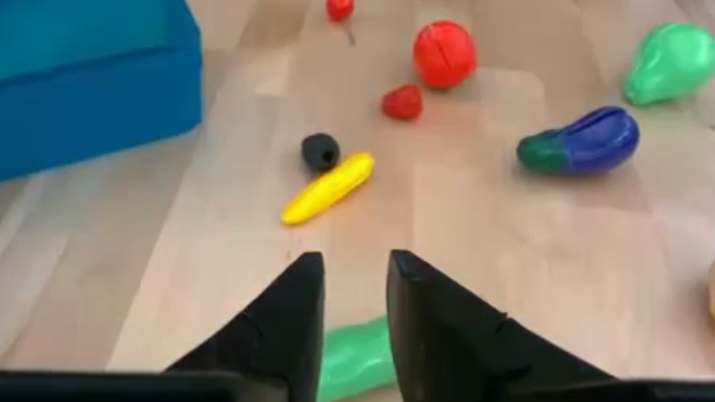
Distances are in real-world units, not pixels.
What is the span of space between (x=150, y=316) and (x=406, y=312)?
195 mm

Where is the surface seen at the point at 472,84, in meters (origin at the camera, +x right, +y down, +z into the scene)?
(0.083, -0.086, 0.381)

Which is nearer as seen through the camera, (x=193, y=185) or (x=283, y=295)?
(x=283, y=295)

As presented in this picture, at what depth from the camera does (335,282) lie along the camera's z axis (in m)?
0.27

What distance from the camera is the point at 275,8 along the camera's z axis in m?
0.43

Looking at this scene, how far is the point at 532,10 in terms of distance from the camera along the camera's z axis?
45.4cm

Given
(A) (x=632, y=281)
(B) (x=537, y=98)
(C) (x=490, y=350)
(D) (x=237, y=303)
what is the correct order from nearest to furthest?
(C) (x=490, y=350) < (D) (x=237, y=303) < (A) (x=632, y=281) < (B) (x=537, y=98)

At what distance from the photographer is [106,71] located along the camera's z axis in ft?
0.89

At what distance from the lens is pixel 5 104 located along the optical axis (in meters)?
0.26

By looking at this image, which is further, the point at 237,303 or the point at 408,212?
the point at 408,212

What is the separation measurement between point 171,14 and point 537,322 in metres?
0.30

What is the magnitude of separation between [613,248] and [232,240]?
21.0cm

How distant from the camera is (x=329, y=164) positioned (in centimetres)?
30.5

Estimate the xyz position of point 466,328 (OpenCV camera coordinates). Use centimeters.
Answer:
(1.5, 1.7, 7.2)

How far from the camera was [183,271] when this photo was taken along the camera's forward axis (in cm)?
26.2

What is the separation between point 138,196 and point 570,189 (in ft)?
0.85

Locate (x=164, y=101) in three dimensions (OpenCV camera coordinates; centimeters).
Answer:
(-12.0, -6.2, 30.5)

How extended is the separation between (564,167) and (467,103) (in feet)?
0.28

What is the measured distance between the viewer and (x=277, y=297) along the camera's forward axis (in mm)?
80

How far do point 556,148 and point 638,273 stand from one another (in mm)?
80

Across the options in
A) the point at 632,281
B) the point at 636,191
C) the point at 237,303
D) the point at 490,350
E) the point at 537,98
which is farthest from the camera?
the point at 537,98

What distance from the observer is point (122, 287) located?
25.2 centimetres

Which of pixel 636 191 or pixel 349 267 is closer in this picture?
pixel 349 267
